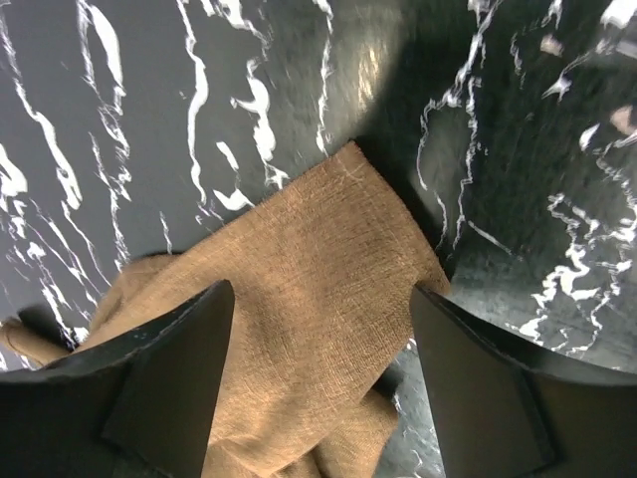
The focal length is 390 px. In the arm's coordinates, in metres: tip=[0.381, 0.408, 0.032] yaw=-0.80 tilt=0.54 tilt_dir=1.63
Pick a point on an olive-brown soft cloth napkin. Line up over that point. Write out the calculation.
Olive-brown soft cloth napkin: at (323, 263)
Going straight down, the gripper lands at: (326, 282)
Offset right in the image ~ -0.002 m
Offset up in the image ~ 0.008 m
Image right, in the arm's axes = (cos(yaw), sin(yaw)) = (cos(-0.80), sin(-0.80)) = (0.697, -0.717)
Image up, in the arm's axes = (-sin(yaw), cos(yaw)) = (0.717, 0.697)
Move = offset right * image right + offset up * image up = -0.002 * (0.697, -0.717) + 0.008 * (0.717, 0.697) = (0.004, 0.007) m
Goal = tip + move = (0.381, 0.408) + (0.004, 0.007) = (0.385, 0.415) m
Distance to move = sqrt(0.004**2 + 0.007**2) = 0.008 m
Lined up to begin with (within 0.02 m)? 0.008 < 0.02, so yes
